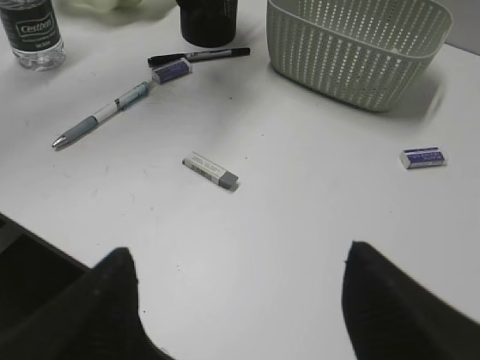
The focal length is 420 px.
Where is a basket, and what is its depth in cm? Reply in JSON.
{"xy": [357, 47], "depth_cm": 44.7}
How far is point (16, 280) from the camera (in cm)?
111.6
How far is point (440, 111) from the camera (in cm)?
52.6
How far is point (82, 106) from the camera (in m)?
0.475
